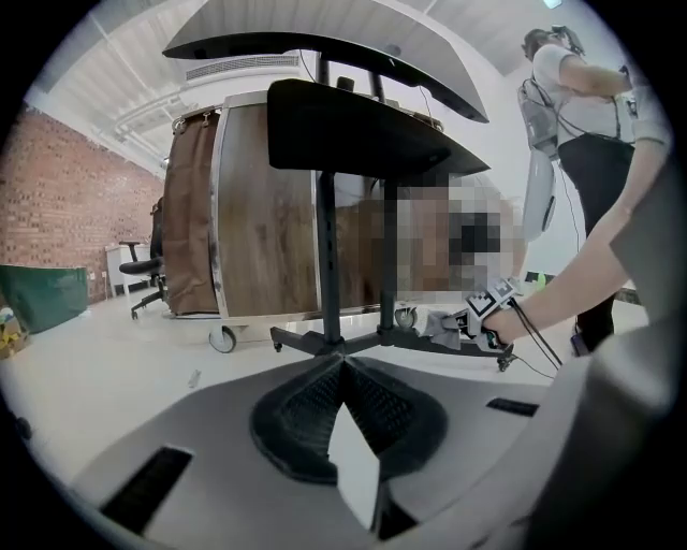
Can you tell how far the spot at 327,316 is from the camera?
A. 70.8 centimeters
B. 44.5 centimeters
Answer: B
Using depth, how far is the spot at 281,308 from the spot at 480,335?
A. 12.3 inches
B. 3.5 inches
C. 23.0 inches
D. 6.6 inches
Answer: C
